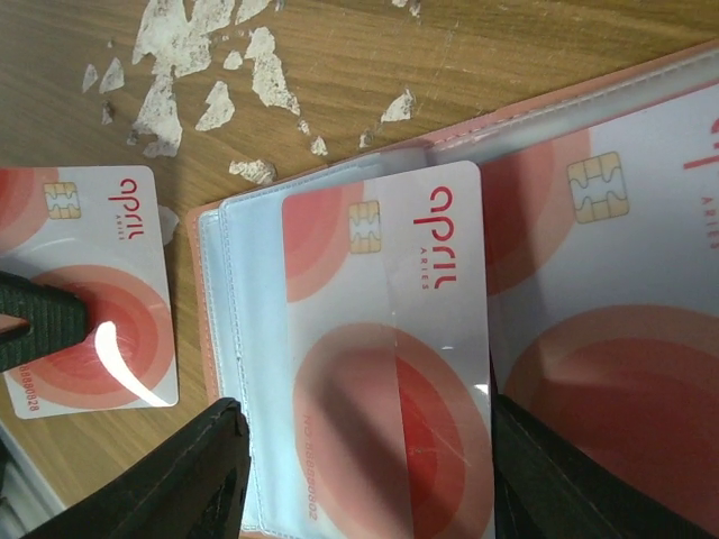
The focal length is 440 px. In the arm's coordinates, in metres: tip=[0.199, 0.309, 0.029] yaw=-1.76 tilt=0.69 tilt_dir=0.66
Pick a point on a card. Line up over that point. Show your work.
Card: pixel (79, 227)
Where the gripper would land: (370, 417)
Offset right in the picture ≈ -0.097 m
Offset up in the picture ≈ 0.047 m
Picture right, in the arm's axes = (cos(yaw), sin(yaw)) = (cos(-1.76), sin(-1.76)) = (-0.188, -0.982)
Picture up, in the arm's axes = (-sin(yaw), cos(yaw)) = (0.982, -0.188)
Move = offset right * picture right + offset up * picture up = -0.097 * (-0.188, -0.982) + 0.047 * (0.982, -0.188) = (0.064, 0.086) m
New position = tip + move = (0.199, 0.309) + (0.064, 0.086) = (0.263, 0.395) m
Distance to move = sqrt(0.064^2 + 0.086^2) = 0.107 m
Lined up to begin with (within 0.02 m)? 0.107 >= 0.02, so no
